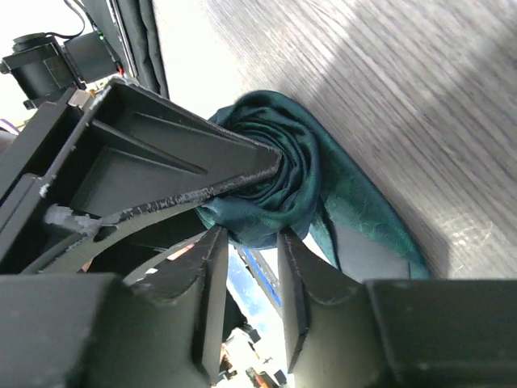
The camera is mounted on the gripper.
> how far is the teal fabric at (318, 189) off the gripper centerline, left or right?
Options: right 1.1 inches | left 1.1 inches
right 1.1 inches
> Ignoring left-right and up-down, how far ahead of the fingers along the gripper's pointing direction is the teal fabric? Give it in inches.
0.4 inches.
